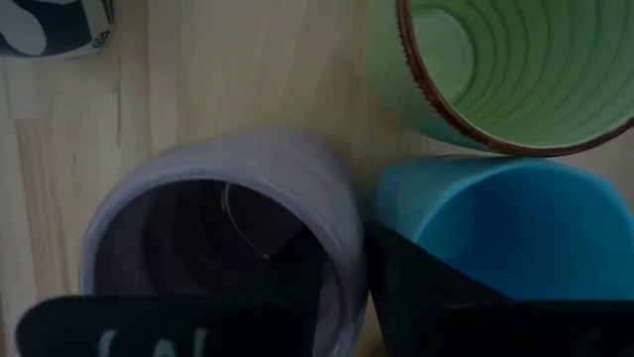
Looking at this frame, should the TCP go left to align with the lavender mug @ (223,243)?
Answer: Yes
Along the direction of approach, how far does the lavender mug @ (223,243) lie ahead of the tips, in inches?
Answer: It's 1.6 in.
